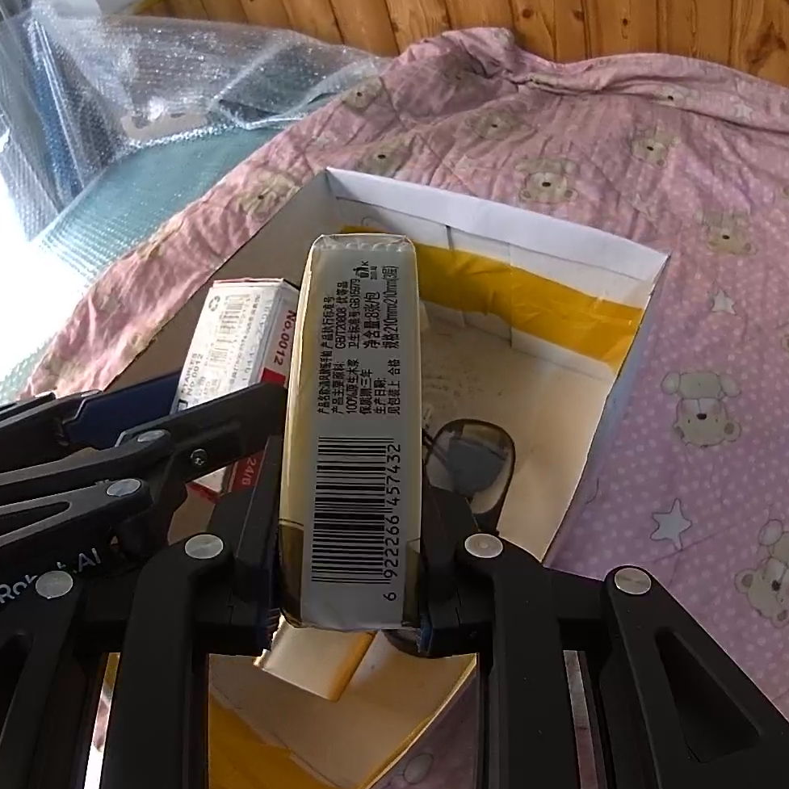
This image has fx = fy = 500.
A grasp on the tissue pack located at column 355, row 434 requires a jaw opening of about 2.4 cm.
